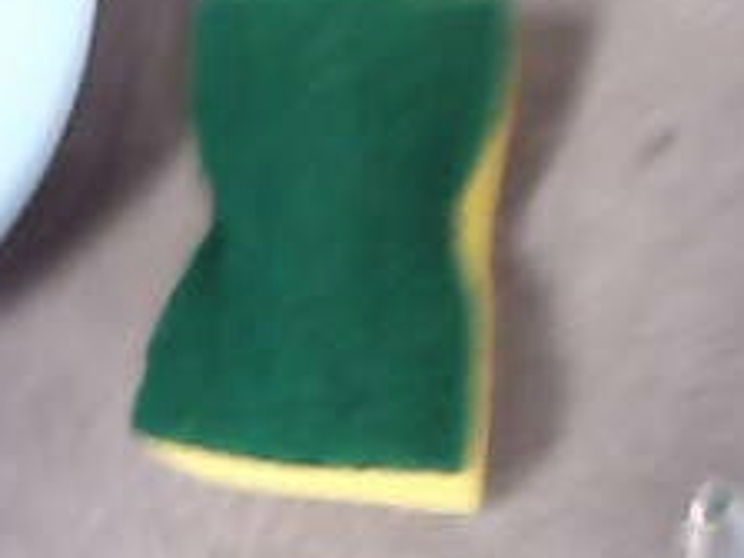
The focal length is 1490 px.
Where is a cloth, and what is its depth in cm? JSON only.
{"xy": [333, 240], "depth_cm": 28.8}
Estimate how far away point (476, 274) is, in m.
0.29
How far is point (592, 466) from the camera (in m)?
0.29
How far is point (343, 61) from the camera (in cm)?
29.6
